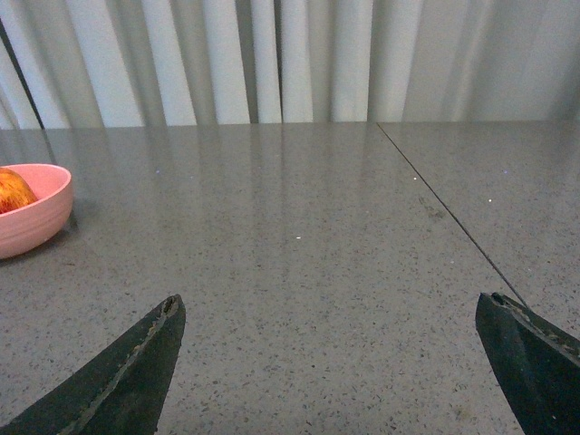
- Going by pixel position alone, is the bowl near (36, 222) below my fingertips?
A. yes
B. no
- B. no
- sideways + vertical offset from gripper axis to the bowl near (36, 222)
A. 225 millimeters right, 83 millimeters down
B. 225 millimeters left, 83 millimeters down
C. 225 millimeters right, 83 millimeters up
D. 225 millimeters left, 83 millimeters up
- B. 225 millimeters left, 83 millimeters down
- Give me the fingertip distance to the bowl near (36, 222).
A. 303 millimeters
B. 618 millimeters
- A. 303 millimeters
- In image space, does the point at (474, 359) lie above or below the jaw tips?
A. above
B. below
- B. below
